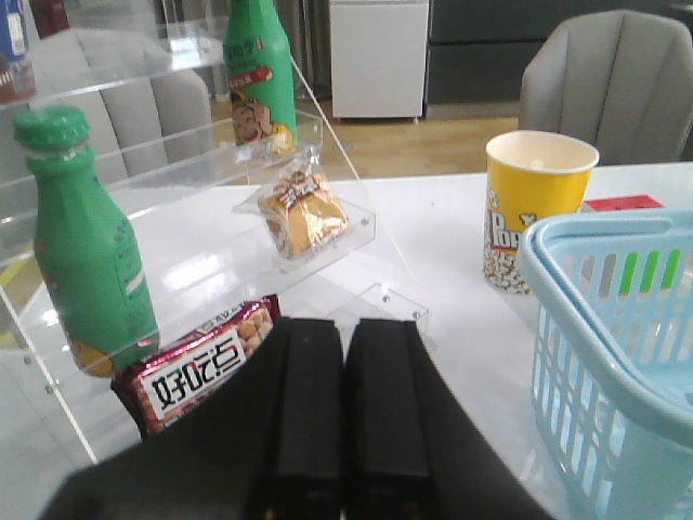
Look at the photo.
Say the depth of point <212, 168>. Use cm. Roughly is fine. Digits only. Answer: 50
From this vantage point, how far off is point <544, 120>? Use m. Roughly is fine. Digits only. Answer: 1.55
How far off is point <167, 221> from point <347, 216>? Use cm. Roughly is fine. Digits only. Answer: 38
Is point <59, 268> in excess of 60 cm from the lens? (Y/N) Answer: N.
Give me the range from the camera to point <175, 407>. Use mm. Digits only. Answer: 411
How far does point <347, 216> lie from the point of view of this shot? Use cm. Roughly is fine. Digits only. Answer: 58
